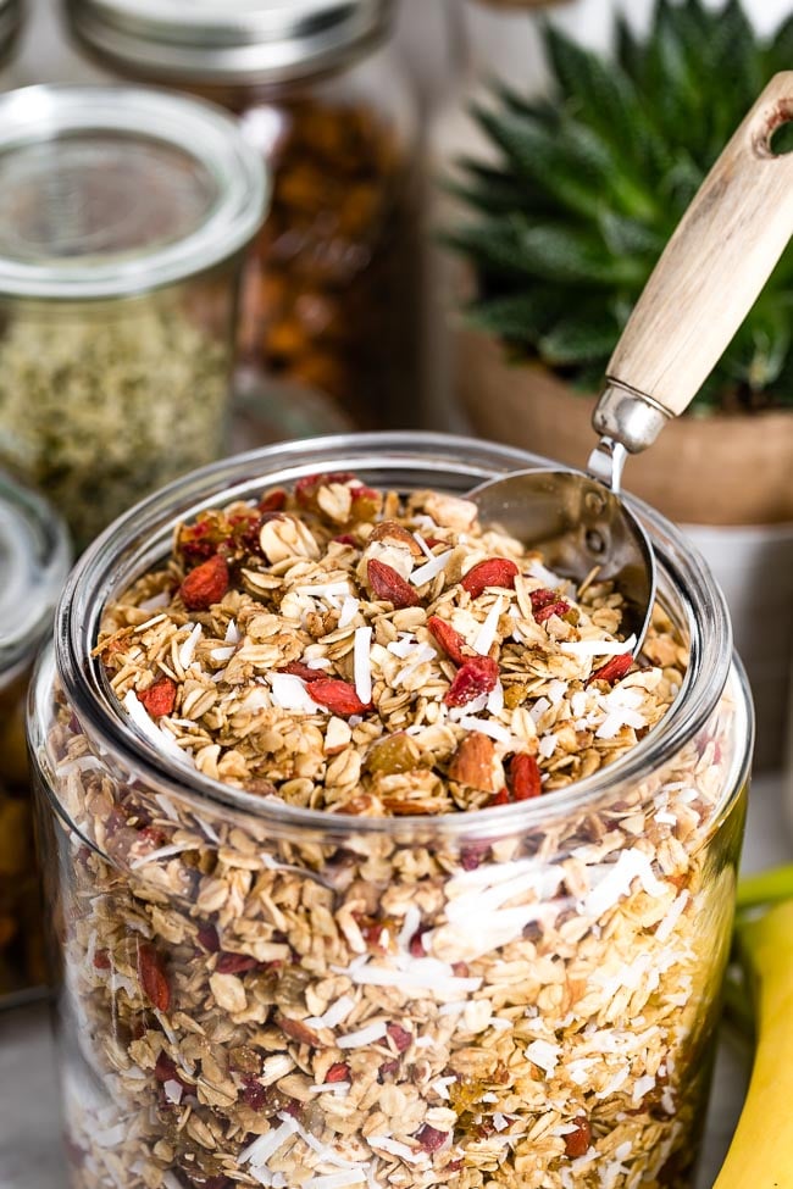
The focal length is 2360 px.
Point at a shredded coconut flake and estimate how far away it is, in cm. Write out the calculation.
Pixel: (362, 665)
Edge pixels: (361, 628), (365, 705)
Apparent span = sqrt((365 - 361)**2 + (705 - 628)**2) = 77 px
Real span ~ 1.2 cm
Distance from the camera = focal length * real span / apparent span = 2360 * 1.2 / 77 = 36.8 cm
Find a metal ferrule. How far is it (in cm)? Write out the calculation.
Pixel: (628, 416)
Edge pixels: (599, 400), (658, 434)
Apparent span = sqrt((658 - 599)**2 + (434 - 400)**2) = 68 px
Real span ~ 1.1 cm
Distance from the camera = focal length * real span / apparent span = 2360 * 1.1 / 68 = 38.2 cm
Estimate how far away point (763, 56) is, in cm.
50.9
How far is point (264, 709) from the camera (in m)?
0.36
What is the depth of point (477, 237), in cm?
51.5
